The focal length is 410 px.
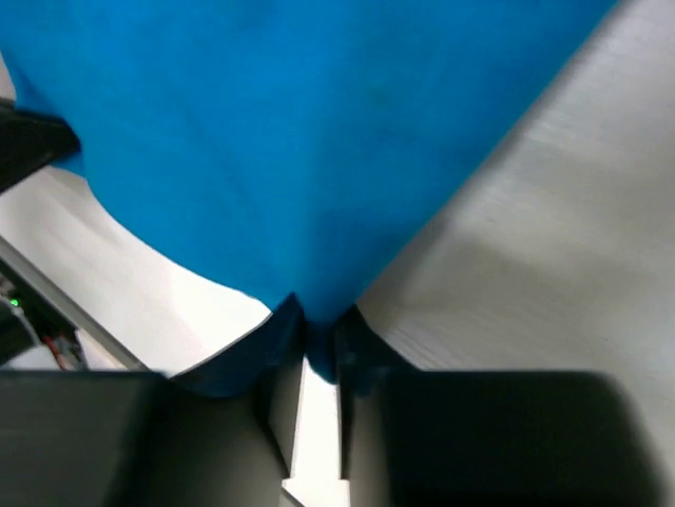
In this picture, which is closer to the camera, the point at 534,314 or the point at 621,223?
the point at 621,223

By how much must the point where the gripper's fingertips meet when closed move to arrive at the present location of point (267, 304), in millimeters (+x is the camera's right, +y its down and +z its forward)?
(-23, 2, 25)

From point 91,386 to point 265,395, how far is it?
36 millimetres

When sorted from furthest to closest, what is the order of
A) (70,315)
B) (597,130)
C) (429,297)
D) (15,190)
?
(70,315)
(15,190)
(429,297)
(597,130)

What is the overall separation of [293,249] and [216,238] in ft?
0.152

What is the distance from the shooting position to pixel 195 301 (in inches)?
8.83

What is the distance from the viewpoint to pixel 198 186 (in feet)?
0.538

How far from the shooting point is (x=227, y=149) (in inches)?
5.62

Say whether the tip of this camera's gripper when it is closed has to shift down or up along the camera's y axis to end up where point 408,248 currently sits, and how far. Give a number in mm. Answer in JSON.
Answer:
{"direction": "up", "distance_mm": 20}

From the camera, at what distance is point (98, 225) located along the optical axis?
9.96 inches

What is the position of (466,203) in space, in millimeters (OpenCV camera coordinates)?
(33, -14, 106)

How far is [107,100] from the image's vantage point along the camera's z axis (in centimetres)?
17.3

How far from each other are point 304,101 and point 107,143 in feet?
0.411

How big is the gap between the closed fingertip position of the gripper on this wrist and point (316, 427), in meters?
0.093

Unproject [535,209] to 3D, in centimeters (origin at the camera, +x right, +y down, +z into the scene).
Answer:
(4.6, -1.2, 9.6)

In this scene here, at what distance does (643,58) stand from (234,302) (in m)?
0.175

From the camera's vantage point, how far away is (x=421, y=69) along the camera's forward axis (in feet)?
0.304

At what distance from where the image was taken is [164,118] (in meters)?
0.156

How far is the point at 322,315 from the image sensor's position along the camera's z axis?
0.454 ft

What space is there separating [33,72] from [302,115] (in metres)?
0.159

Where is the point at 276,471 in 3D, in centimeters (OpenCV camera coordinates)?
(-1.2, 4.1, 8.0)

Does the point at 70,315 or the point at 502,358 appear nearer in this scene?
the point at 502,358

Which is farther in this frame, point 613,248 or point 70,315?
point 70,315

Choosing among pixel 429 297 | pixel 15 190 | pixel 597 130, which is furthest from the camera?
pixel 15 190

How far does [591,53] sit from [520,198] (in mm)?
32

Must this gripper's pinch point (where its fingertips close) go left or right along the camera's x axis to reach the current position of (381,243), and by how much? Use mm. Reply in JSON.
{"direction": "right", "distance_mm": 19}

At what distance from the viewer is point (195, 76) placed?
13.4cm
